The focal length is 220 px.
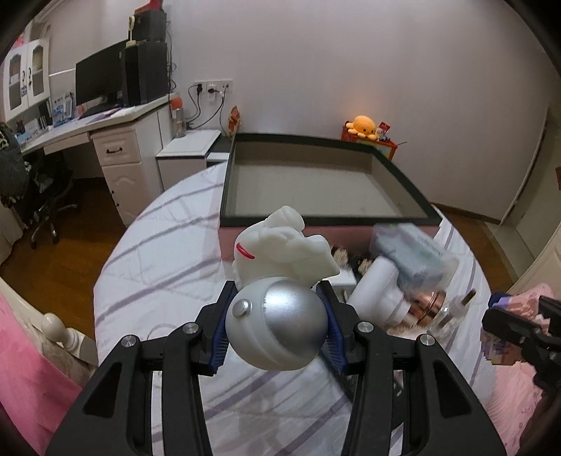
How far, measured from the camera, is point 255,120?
1.272 metres

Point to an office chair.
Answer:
(42, 196)

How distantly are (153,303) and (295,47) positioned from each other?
1.393m

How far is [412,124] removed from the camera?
1207mm

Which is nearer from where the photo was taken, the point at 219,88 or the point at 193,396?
the point at 193,396

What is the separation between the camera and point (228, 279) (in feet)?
0.690

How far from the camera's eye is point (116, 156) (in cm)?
83.8

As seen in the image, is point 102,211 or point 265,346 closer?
point 265,346

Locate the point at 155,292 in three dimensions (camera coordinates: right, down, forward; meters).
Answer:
(-0.119, 0.061, 0.185)

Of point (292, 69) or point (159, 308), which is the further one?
point (292, 69)

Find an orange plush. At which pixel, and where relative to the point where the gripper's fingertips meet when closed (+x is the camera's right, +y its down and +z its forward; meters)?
[367, 134], offset (0.552, -0.607, 0.982)

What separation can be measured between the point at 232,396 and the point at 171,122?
1420 millimetres

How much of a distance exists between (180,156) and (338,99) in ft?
3.353

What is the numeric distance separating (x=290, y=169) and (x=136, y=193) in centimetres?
102.6

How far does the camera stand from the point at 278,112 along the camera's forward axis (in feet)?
4.046

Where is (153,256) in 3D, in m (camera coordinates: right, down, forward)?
(-0.138, 0.029, 0.216)

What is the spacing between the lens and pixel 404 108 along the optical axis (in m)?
1.134

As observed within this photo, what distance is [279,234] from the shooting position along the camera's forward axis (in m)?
0.093

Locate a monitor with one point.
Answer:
[101, 83]

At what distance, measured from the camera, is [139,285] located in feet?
0.614
